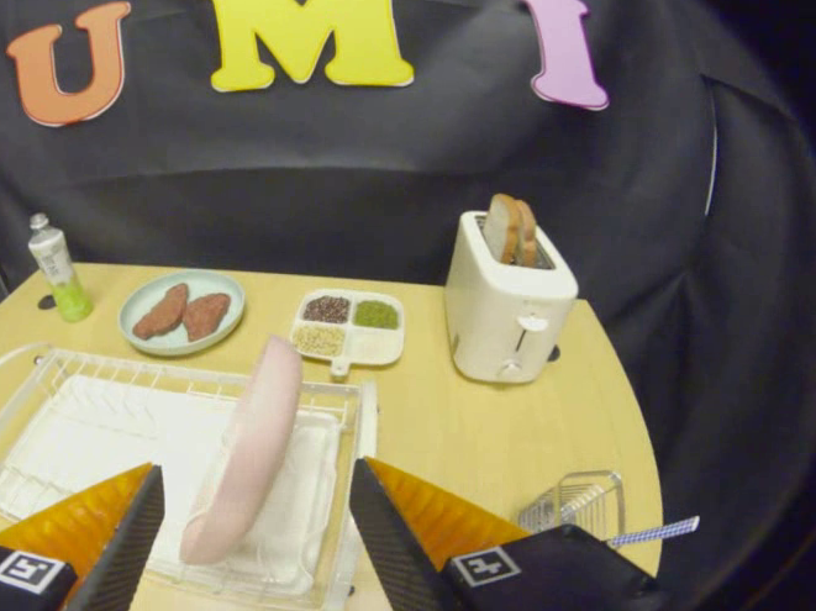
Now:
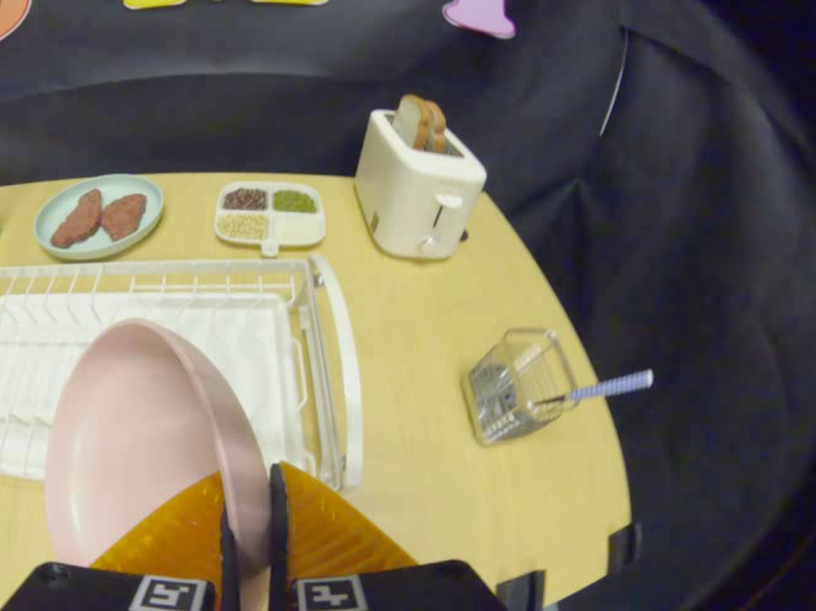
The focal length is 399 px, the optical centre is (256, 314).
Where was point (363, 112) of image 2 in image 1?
[455, 213]
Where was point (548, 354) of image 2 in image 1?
[608, 496]
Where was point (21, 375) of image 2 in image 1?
[70, 455]
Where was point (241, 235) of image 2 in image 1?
[314, 348]
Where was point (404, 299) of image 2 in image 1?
[472, 428]
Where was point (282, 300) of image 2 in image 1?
[335, 421]
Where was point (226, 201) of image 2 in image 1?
[307, 310]
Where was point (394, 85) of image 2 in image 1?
[489, 178]
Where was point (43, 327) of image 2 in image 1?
[102, 415]
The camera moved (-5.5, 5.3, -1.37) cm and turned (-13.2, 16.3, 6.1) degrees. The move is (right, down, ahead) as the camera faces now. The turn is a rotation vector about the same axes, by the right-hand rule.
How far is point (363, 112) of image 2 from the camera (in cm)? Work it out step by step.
In image 1: (455, 213)
Lens distortion: too large to triangulate
Depth by eye ≈ 66.5 cm
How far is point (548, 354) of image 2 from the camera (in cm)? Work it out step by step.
In image 1: (608, 496)
Lens distortion: too large to triangulate
Depth by eye ≈ 32.1 cm
